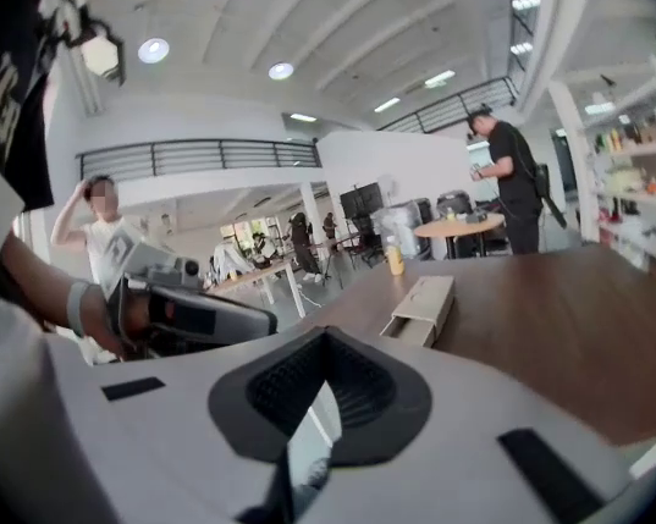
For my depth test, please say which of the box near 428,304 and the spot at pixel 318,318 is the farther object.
the spot at pixel 318,318
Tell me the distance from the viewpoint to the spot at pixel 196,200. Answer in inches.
146.5 in
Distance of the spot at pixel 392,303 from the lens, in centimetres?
64.9 cm
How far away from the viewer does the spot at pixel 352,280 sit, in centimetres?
313.7 cm
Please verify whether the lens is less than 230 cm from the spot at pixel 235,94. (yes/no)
no
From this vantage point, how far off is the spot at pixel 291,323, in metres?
2.244 m
